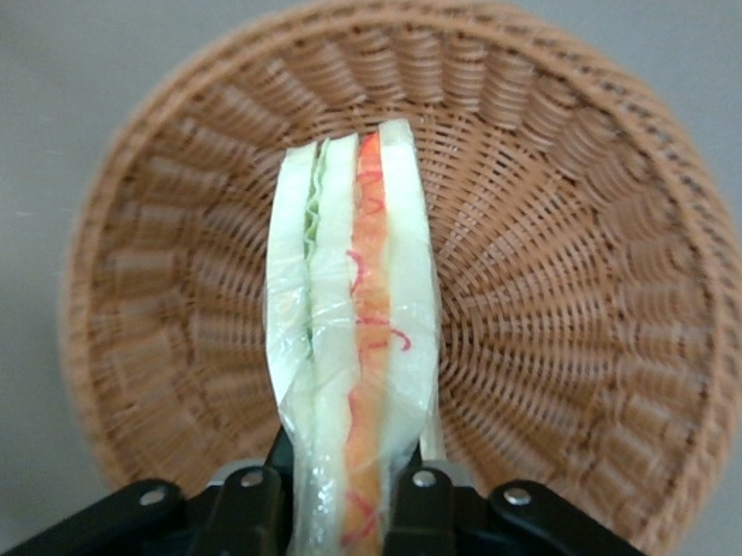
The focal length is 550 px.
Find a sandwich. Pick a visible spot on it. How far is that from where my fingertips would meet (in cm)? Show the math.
Where the fingertips would meet: pixel (354, 436), depth ≈ 16.3 cm
Sandwich: pixel (352, 382), depth ≈ 13.6 cm
Forward = object depth - fingertip depth = 13.6 - 16.3 = -2.7 cm
Right of the fingertips ≈ 0.2 cm
Down from the fingertips ≈ -2.2 cm
Total distance = sqrt(forward^2 + right^2 + down^2) = sqrt((-2.7)^2 + 0.2^2 + (-2.2)^2) = 3.5 cm
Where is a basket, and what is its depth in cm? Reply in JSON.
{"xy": [591, 266], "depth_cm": 26.1}
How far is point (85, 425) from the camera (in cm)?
24.9
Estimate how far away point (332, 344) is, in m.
0.140
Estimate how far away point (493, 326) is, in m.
0.268
